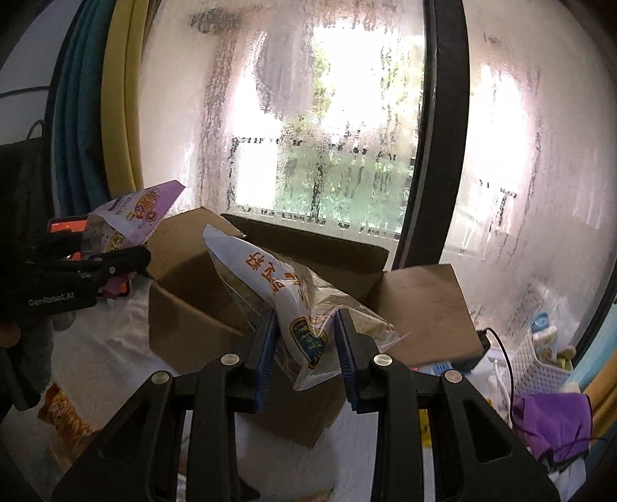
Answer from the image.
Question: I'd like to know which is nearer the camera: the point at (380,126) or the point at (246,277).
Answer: the point at (246,277)

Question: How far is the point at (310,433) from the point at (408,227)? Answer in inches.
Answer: around 14.1 inches

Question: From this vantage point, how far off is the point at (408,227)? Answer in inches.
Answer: around 15.7 inches

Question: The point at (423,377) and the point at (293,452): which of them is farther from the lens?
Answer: the point at (293,452)

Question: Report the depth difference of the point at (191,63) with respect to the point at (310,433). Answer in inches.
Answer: around 7.3 inches

